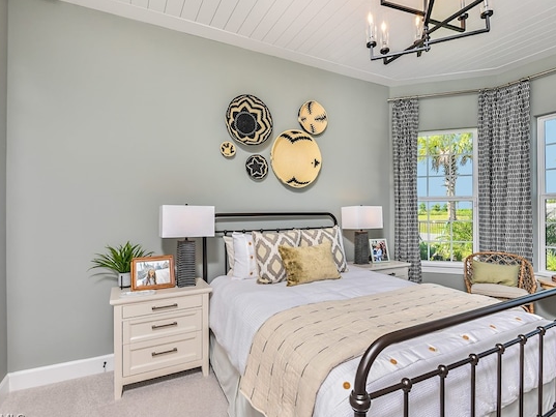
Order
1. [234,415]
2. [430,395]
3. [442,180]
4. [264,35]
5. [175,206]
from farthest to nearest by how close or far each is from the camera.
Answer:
[442,180] → [264,35] → [175,206] → [234,415] → [430,395]

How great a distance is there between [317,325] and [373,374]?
44 centimetres

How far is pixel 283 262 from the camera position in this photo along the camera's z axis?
102 inches

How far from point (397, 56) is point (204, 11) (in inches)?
66.4

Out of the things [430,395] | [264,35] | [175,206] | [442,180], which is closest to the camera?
[430,395]

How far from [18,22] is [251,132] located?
1942mm

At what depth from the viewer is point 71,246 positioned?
252 cm

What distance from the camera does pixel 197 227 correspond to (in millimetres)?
2557

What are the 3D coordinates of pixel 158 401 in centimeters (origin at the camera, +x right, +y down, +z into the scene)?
(-83, 135, 217)

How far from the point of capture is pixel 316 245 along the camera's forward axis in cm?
276

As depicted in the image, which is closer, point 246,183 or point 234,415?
point 234,415

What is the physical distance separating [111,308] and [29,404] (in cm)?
75

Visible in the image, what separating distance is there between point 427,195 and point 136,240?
3.48 meters

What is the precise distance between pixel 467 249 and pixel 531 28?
2421 millimetres

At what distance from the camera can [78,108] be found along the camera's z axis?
100 inches

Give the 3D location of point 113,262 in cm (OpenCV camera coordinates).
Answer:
(-136, 45, 260)

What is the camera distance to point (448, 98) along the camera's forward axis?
12.8 ft

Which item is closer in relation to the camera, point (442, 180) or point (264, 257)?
point (264, 257)

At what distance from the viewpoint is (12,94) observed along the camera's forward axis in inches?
92.8

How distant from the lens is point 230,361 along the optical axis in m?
2.08

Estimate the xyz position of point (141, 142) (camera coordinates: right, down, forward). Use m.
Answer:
(-1.20, -0.58, 2.75)

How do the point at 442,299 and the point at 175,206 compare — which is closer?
the point at 442,299

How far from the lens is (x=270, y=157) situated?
330 cm
